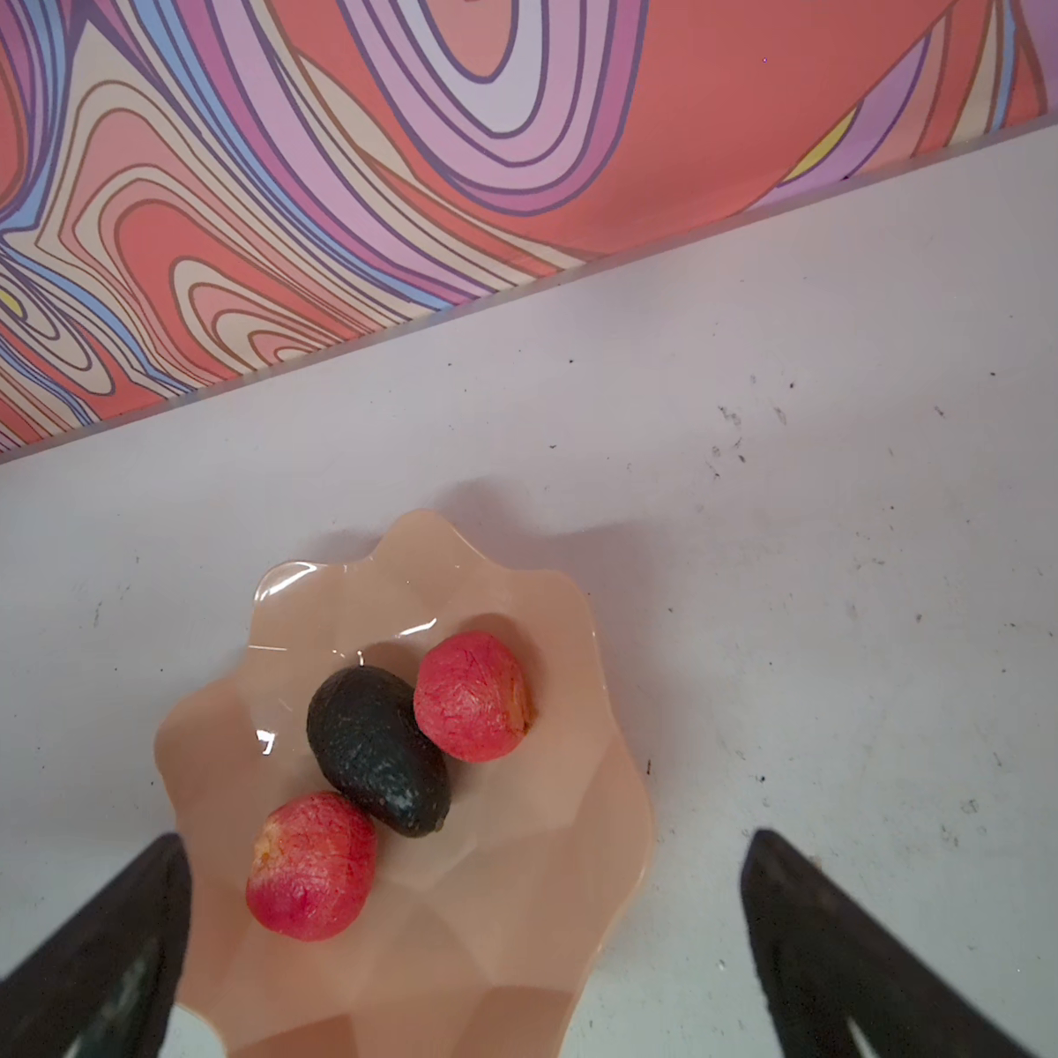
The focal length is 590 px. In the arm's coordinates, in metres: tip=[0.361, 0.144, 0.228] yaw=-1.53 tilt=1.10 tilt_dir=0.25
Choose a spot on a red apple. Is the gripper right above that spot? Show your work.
Red apple: pixel (316, 846)
Spot straight below the gripper: (615, 909)
Offset right in the picture ≈ -0.127 m
Offset up in the picture ≈ 0.026 m
Picture right, in the arm's axes = (cos(yaw), sin(yaw)) = (cos(-1.53), sin(-1.53)) = (0.041, -0.999)
Picture up, in the arm's axes = (-sin(yaw), cos(yaw)) = (0.999, 0.041)
Move = offset right * picture right + offset up * picture up = -0.127 * (0.041, -0.999) + 0.026 * (0.999, 0.041) = (0.021, 0.128) m
New position = tip + move = (0.361, 0.144) + (0.021, 0.128) = (0.382, 0.272) m
Distance to move = sqrt(0.021^2 + 0.128^2) = 0.130 m
Lined up (within 0.02 m)? 0.130 >= 0.02, so no
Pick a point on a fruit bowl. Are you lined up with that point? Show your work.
Fruit bowl: pixel (458, 967)
Spot straight below the gripper: (615, 909)
Offset right in the picture ≈ -0.078 m
Offset up in the picture ≈ -0.017 m
Picture right, in the arm's axes = (cos(yaw), sin(yaw)) = (cos(-1.53), sin(-1.53)) = (0.041, -0.999)
Picture up, in the arm's axes = (-sin(yaw), cos(yaw)) = (0.999, 0.041)
Move = offset right * picture right + offset up * picture up = -0.078 * (0.041, -0.999) + (-0.017) * (0.999, 0.041) = (-0.020, 0.077) m
New position = tip + move = (0.361, 0.144) + (-0.020, 0.077) = (0.341, 0.221) m
Distance to move = sqrt((-0.020)^2 + 0.077^2) = 0.080 m
Lined up (within 0.02 m)? 0.080 >= 0.02, so no
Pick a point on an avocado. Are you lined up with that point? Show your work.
Avocado: pixel (381, 762)
Spot straight below the gripper: (615, 909)
Offset right in the picture ≈ -0.101 m
Offset up in the picture ≈ 0.059 m
Picture right, in the arm's axes = (cos(yaw), sin(yaw)) = (cos(-1.53), sin(-1.53)) = (0.041, -0.999)
Picture up, in the arm's axes = (-sin(yaw), cos(yaw)) = (0.999, 0.041)
Move = offset right * picture right + offset up * picture up = -0.101 * (0.041, -0.999) + 0.059 * (0.999, 0.041) = (0.055, 0.103) m
New position = tip + move = (0.361, 0.144) + (0.055, 0.103) = (0.416, 0.247) m
Distance to move = sqrt(0.055^2 + 0.103^2) = 0.117 m
Lined up (within 0.02 m)? 0.117 >= 0.02, so no
